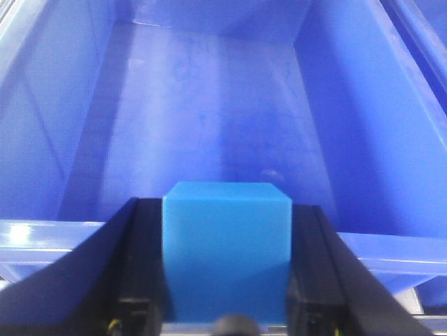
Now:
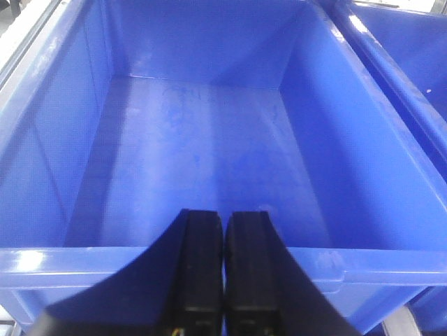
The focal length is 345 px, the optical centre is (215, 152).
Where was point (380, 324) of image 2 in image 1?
hidden
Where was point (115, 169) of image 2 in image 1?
[116, 126]
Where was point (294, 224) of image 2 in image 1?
[300, 191]
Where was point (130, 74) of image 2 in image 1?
[133, 20]
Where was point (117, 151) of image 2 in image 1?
[118, 106]
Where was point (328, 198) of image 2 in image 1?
[338, 167]
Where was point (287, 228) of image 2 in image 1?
[293, 195]
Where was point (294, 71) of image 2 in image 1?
[312, 26]
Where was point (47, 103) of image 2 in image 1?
[39, 52]
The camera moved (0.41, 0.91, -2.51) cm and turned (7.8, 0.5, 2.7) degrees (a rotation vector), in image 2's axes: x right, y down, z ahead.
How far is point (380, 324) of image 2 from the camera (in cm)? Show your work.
In image 1: hidden, so can't triangulate
Depth ≈ 34.4 cm
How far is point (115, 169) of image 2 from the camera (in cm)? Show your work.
In image 1: (116, 126)
Lens distortion: small
Corrected for the turn = (116, 126) rotated by (-7.8, -0.5, -2.7) degrees = (113, 178)
Shift in y = 178 − 169 = 9 px, too small to triangulate
Depth ≈ 46.0 cm
